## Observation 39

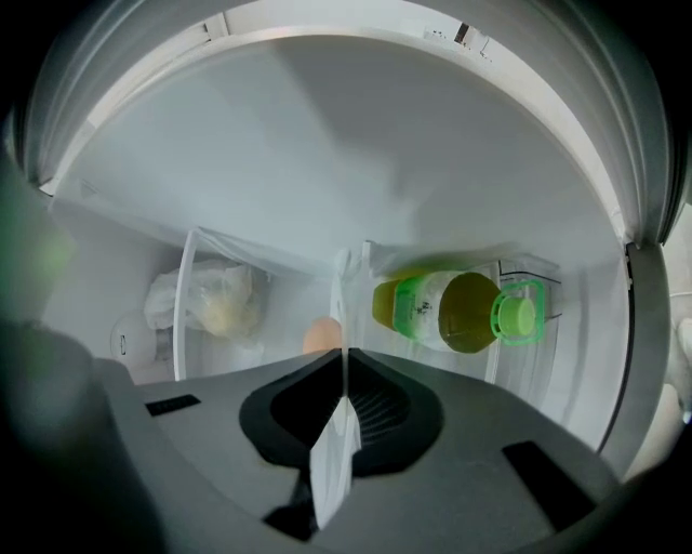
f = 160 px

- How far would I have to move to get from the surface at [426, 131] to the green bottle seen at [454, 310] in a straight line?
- Roughly 142 mm
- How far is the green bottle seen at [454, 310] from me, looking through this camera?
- Roughly 134 mm
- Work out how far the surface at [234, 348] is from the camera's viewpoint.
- Roughly 374 mm
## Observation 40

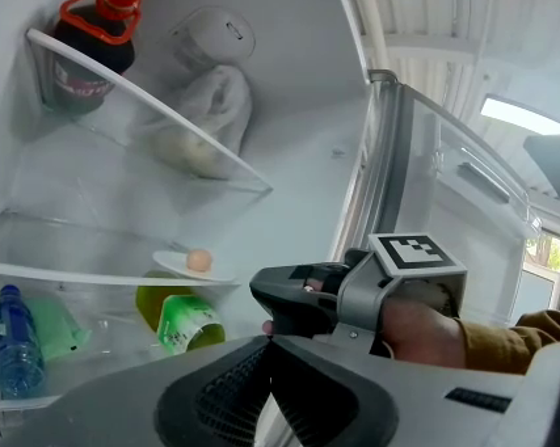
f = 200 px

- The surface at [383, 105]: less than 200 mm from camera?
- No
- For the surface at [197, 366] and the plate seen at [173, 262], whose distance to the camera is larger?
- The plate seen at [173, 262]
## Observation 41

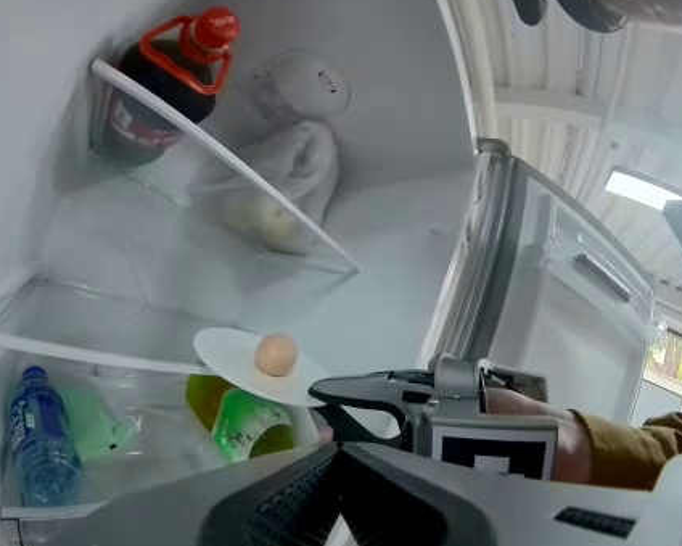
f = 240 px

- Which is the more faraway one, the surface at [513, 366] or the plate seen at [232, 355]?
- The surface at [513, 366]
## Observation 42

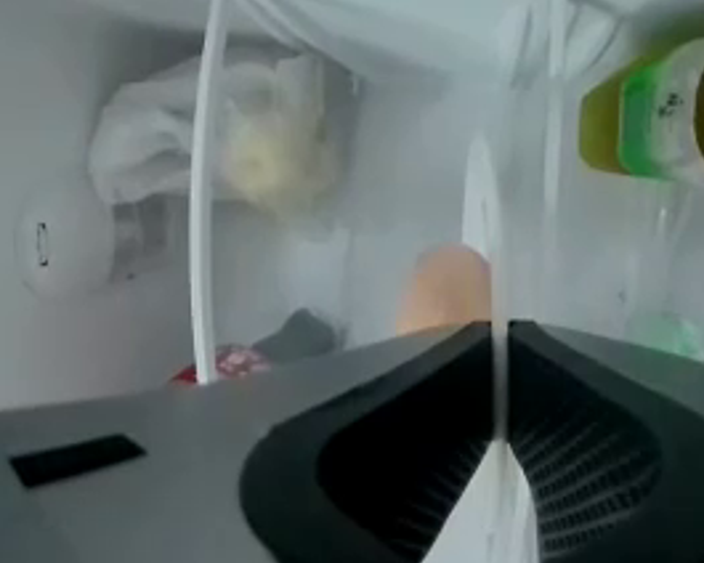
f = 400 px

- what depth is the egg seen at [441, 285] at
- Roughly 151 mm
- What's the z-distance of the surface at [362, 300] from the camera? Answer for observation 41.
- Roughly 393 mm
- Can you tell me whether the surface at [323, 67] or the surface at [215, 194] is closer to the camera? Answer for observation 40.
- The surface at [323, 67]
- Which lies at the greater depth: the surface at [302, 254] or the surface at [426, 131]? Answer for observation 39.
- The surface at [302, 254]
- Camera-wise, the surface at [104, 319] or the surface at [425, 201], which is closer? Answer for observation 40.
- The surface at [425, 201]
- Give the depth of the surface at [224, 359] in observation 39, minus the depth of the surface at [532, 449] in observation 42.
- 257 mm
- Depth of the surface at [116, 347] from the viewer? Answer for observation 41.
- Roughly 332 mm
